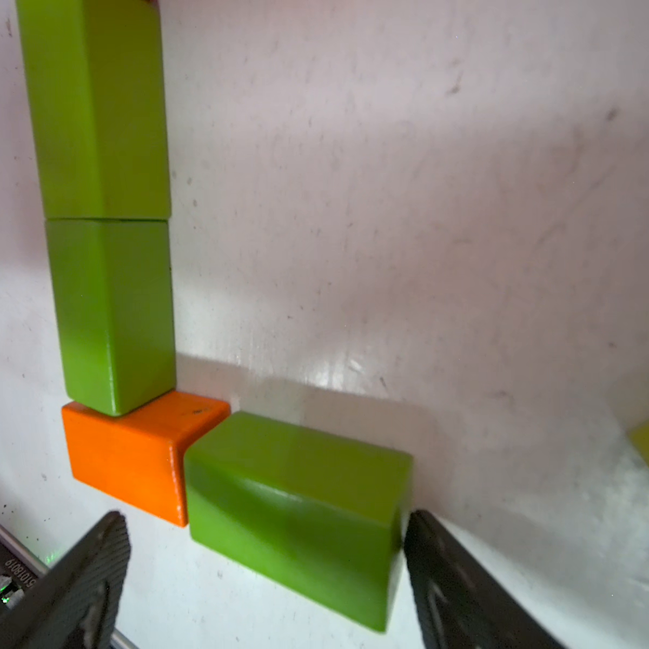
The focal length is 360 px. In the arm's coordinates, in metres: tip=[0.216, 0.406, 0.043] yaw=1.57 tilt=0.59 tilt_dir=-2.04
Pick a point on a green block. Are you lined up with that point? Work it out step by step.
Green block: at (291, 505)
Going straight down, the gripper lands at: (279, 525)
Gap right in the picture ≈ 0.003 m
Gap up in the picture ≈ 0.007 m
Picture right, in the arm's axes = (cos(yaw), sin(yaw)) = (cos(1.57), sin(1.57)) = (0.001, 1.000)
Picture up, in the arm's axes = (-sin(yaw), cos(yaw)) = (-1.000, 0.001)
Move = gap right × picture right + gap up × picture up = 0.003 × (0.001, 1.000) + 0.007 × (-1.000, 0.001) = (-0.007, 0.003) m
Target = tip + move = (0.216, 0.406) + (-0.007, 0.003) = (0.209, 0.409) m
Distance to move = √((-0.007)² + 0.003²) = 0.008 m
Lined up (within 0.02 m)? 0.008 < 0.02, so yes
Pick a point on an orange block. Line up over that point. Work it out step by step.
Orange block: at (128, 455)
Going straight down, the gripper lands at: (279, 525)
Gap right in the picture ≈ -0.061 m
Gap up in the picture ≈ 0.001 m
Picture right, in the arm's axes = (cos(yaw), sin(yaw)) = (cos(1.57), sin(1.57)) = (0.001, 1.000)
Picture up, in the arm's axes = (-sin(yaw), cos(yaw)) = (-1.000, 0.001)
Move = gap right × picture right + gap up × picture up = -0.061 × (0.001, 1.000) + 0.001 × (-1.000, 0.001) = (-0.001, -0.061) m
Target = tip + move = (0.216, 0.406) + (-0.001, -0.061) = (0.215, 0.345) m
Distance to move = √((-0.001)² + (-0.061)²) = 0.061 m
Lined up to begin with (within 0.02 m)? 0.061 ≥ 0.02, so no
